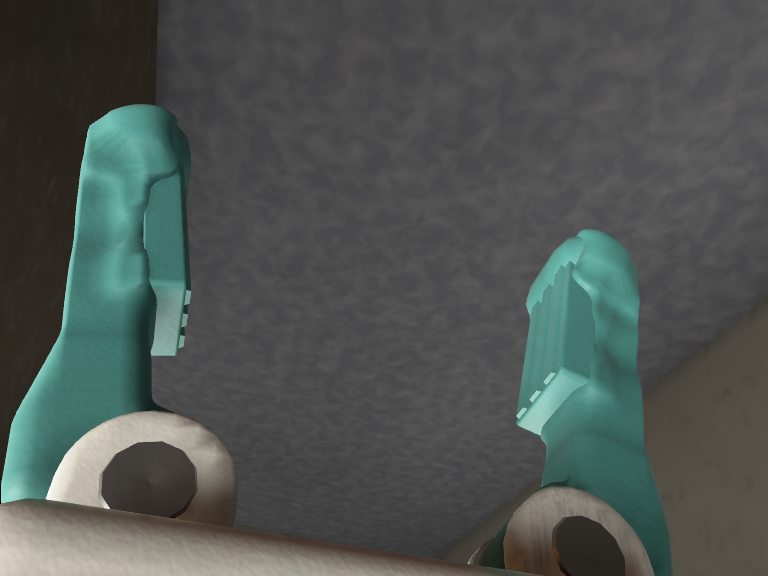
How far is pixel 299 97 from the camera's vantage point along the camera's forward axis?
1.11m

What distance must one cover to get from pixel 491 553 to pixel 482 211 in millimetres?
1224

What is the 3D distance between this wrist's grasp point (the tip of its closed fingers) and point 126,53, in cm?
85.2

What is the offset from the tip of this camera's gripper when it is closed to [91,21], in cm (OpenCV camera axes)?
(-32.7, -28.5, 57.2)

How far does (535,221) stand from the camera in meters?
1.28

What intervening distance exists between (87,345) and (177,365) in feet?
6.09

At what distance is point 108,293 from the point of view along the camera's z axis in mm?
80

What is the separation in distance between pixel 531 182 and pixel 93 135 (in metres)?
1.17

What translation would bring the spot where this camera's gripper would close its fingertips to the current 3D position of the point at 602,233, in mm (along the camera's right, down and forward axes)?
(43, 4, -4)

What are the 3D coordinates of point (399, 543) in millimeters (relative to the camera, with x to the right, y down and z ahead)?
(70, 1156, 2800)

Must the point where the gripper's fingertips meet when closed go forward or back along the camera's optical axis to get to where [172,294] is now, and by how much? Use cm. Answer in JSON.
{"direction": "back", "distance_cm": 3.8}

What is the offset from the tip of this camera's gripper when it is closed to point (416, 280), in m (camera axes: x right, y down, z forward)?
(0.078, -0.003, 1.327)

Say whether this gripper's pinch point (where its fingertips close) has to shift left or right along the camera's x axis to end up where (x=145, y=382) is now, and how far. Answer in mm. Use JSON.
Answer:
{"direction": "left", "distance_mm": 27}

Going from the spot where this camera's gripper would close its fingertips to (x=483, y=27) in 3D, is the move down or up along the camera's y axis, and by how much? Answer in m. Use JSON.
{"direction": "up", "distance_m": 0.399}

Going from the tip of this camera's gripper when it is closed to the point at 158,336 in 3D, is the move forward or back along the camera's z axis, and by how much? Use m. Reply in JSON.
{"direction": "back", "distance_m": 0.032}

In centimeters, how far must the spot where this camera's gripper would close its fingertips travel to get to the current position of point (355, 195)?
116.2

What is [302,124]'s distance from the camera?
115.1 centimetres

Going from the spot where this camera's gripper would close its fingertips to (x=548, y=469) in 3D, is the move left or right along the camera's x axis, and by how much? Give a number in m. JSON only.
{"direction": "right", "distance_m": 0.027}

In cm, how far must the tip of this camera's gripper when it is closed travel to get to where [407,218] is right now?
119.1

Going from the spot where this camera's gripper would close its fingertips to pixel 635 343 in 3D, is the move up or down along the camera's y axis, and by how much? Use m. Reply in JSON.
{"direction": "down", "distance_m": 0.024}
